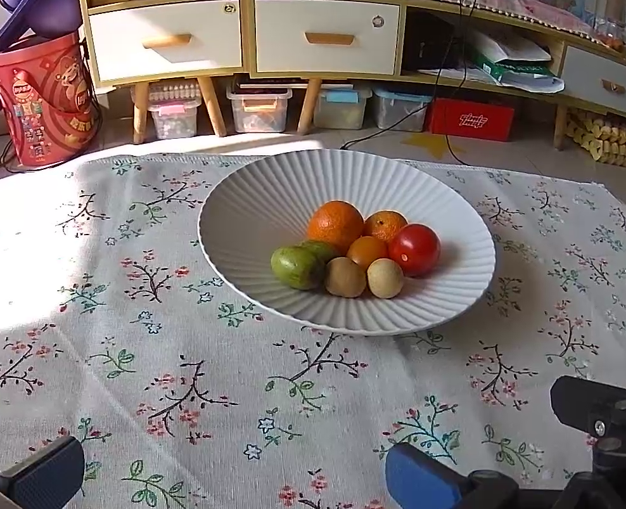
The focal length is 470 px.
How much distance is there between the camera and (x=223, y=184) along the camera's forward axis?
0.357 meters

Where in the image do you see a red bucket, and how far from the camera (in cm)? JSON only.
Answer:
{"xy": [44, 97], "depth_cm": 103.2}

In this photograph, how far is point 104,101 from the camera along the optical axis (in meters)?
1.301

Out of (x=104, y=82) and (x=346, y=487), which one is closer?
(x=346, y=487)

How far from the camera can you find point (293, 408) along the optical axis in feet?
0.835

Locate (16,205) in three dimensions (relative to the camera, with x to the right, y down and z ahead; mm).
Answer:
(-273, -56, 380)

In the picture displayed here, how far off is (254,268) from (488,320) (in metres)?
0.173

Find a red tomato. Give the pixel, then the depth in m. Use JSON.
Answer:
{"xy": [414, 248], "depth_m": 0.312}

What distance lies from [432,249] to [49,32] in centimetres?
115.7

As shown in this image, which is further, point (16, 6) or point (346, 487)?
point (16, 6)

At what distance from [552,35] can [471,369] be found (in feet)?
4.466

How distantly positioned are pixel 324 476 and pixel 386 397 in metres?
0.062

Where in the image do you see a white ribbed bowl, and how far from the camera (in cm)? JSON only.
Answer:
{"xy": [249, 198], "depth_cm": 36.3}

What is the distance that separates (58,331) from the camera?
0.280 meters

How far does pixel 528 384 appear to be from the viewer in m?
0.283

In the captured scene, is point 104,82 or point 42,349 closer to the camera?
point 42,349

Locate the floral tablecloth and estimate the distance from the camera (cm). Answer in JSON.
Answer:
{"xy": [122, 358], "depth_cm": 26.8}

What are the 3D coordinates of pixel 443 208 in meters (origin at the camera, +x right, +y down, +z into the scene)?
(0.106, -0.039, 0.373)

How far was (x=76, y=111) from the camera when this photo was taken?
3.692ft

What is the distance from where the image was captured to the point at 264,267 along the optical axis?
1.030 feet

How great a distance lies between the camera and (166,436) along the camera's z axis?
23.0 cm
